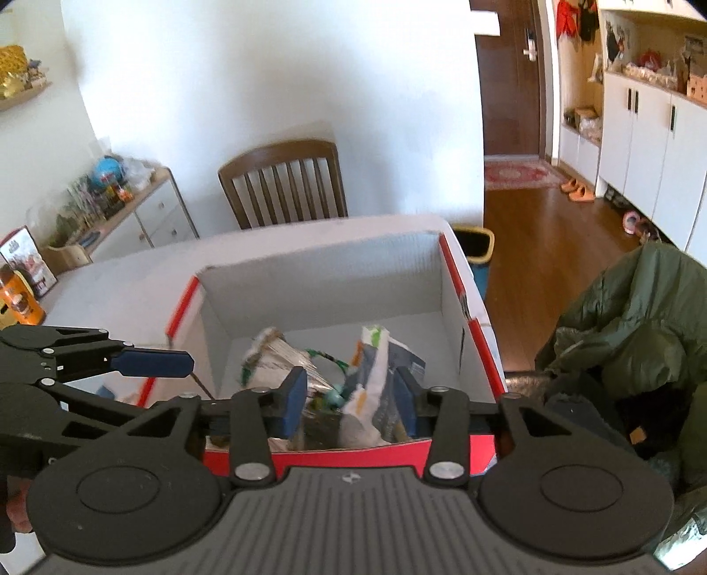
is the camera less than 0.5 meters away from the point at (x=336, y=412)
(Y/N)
Y.
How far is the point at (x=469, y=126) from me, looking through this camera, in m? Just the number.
1.059
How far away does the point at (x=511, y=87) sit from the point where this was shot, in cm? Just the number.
212.0
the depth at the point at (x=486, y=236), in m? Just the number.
1.236
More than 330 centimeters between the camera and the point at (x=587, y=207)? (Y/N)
N.
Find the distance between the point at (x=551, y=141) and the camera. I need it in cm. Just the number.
226.4
